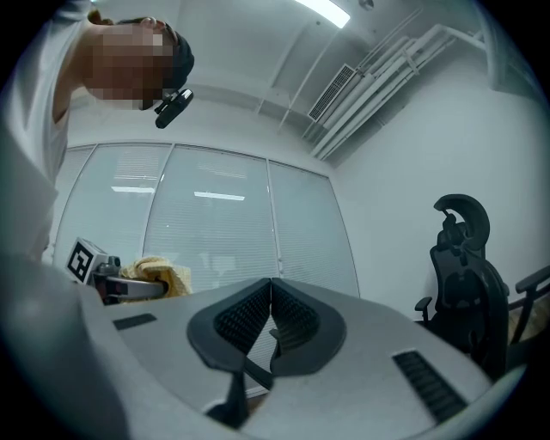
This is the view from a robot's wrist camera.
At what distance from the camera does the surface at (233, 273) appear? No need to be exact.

35in

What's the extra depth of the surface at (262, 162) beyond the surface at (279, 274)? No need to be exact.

16in

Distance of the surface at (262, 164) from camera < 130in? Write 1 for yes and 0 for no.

1

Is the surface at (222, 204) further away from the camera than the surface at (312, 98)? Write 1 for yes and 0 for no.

0

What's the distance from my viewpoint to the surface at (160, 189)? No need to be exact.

34in

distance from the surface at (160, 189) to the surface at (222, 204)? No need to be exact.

22in

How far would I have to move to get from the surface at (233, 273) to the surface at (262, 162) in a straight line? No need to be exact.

47in

